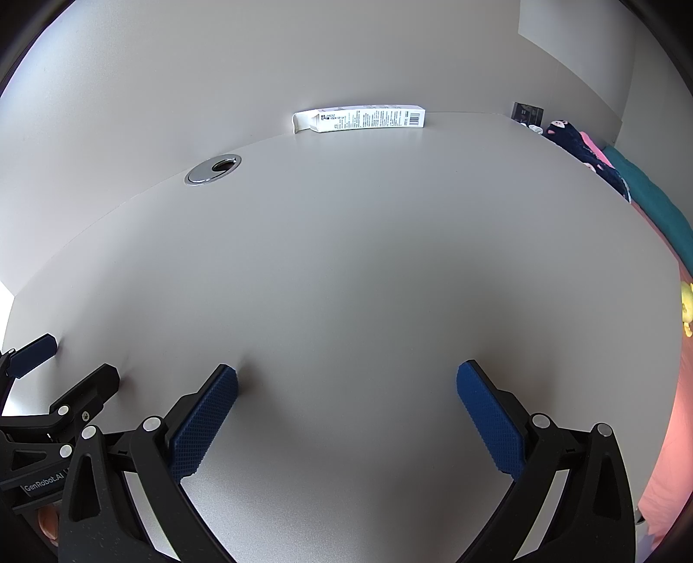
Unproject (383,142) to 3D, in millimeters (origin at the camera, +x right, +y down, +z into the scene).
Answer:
(40, -167, 262)

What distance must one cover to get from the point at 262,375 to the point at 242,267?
0.07m

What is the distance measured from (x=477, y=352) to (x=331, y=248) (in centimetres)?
10.4

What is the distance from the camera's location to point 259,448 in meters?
0.10

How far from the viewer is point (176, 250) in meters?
0.17

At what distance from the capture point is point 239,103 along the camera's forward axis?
23.0 cm

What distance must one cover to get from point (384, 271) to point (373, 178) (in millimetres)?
105

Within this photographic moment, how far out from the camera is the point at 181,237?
17.5 cm

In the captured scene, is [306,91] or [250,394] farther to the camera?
[306,91]

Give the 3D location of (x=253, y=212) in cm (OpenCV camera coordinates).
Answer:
(-7.1, -6.1, 18.7)

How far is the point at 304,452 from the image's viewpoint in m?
0.10

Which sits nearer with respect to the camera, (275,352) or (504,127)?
(275,352)

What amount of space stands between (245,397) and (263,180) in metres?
0.18

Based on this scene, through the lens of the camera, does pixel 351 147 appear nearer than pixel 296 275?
No

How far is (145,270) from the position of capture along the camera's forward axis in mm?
157

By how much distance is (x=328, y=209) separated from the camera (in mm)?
187

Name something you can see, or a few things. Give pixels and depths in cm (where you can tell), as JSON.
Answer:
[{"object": "round metal cable grommet", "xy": [213, 169]}, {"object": "long white carton", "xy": [359, 119], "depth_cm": 27.8}, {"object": "bench", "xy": [346, 269], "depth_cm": 15.3}]

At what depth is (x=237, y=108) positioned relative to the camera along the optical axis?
23.4 centimetres
